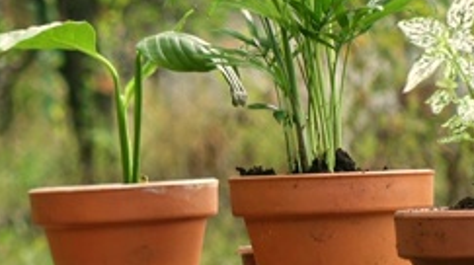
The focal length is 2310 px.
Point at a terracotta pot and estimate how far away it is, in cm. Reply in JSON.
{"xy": [328, 234], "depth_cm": 165.8}
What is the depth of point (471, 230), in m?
1.453
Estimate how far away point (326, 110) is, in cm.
171.3
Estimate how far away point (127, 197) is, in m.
1.633
